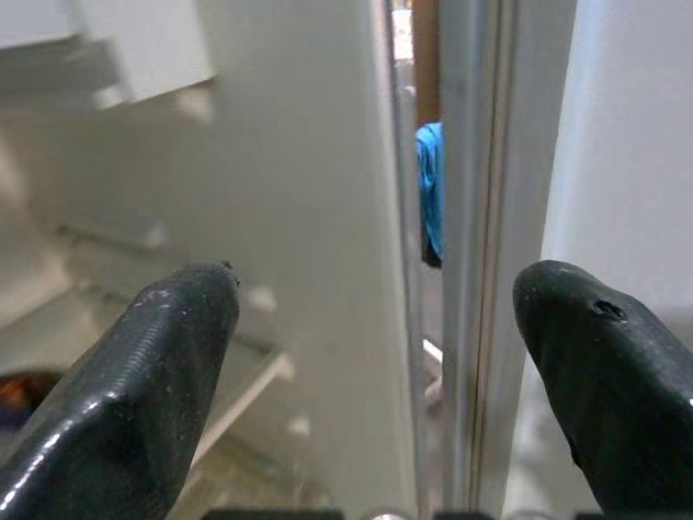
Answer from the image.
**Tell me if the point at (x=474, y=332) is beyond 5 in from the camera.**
Yes.

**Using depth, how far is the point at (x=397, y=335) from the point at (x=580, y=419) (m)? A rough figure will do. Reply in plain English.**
The direct distance between the point at (x=397, y=335) and the point at (x=580, y=419) works out to 0.16 m.

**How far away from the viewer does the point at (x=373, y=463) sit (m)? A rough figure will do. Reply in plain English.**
The point at (x=373, y=463) has a depth from the camera of 0.32 m.

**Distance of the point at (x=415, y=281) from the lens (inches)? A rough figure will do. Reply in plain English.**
The point at (x=415, y=281) has a depth from the camera of 8 in.

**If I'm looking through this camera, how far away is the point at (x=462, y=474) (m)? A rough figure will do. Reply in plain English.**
The point at (x=462, y=474) lies at roughly 0.29 m from the camera.

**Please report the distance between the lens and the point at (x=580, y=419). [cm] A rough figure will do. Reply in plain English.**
The point at (x=580, y=419) is at a depth of 8 cm.

